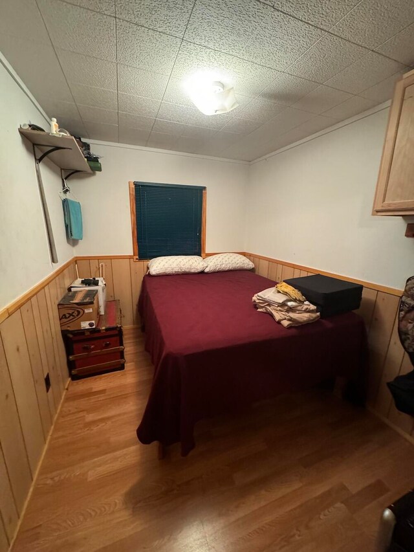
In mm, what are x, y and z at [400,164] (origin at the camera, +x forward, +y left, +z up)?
(1247, -1127, 649)

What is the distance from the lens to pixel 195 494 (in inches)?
46.1

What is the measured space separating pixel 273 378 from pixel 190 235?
2240 millimetres

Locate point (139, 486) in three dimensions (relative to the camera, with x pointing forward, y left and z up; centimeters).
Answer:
(120, 38, -118)

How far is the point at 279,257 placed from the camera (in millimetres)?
2721

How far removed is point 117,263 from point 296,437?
8.50 feet

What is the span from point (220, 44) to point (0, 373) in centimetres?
193

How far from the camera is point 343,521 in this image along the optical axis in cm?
109

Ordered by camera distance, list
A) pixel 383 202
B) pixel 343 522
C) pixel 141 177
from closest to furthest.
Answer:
1. pixel 343 522
2. pixel 383 202
3. pixel 141 177

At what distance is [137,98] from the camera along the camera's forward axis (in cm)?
163

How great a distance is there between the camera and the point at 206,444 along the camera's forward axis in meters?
1.44

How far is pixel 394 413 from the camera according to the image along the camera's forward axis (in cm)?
159

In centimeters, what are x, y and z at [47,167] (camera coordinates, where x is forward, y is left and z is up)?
(180, 134, 91)

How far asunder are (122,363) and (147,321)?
1.58 feet

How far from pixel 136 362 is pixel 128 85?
7.73ft

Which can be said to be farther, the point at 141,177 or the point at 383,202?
the point at 141,177

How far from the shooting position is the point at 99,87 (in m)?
1.49

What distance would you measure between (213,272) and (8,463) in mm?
2320

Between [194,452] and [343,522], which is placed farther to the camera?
[194,452]

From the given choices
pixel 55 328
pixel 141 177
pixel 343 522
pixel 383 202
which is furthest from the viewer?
pixel 141 177

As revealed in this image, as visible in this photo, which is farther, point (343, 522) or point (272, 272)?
point (272, 272)

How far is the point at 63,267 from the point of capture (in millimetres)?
2035

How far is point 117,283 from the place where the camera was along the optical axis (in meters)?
2.86
